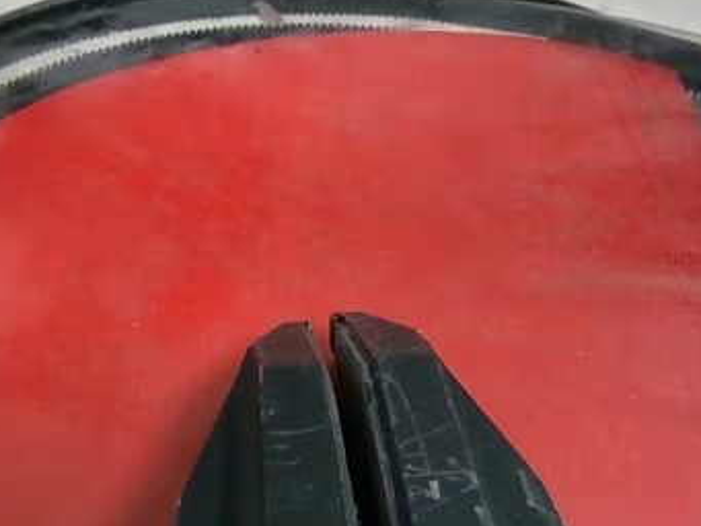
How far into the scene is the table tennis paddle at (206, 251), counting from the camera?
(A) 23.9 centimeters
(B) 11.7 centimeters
B

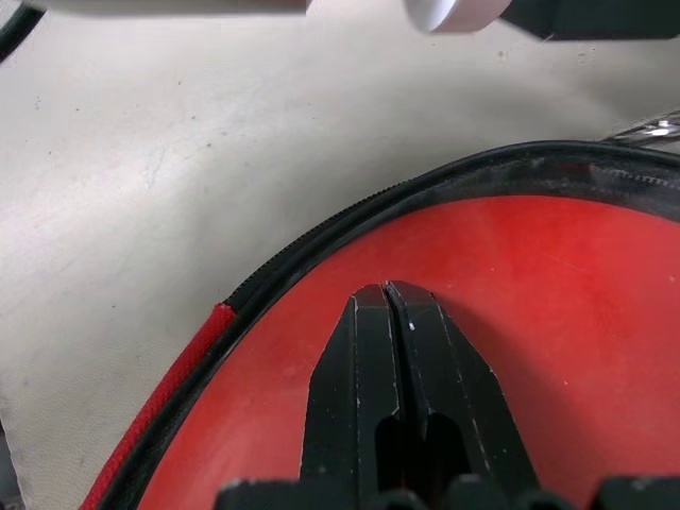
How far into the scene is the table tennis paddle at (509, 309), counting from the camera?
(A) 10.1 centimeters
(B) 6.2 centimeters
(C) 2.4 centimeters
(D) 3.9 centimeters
A

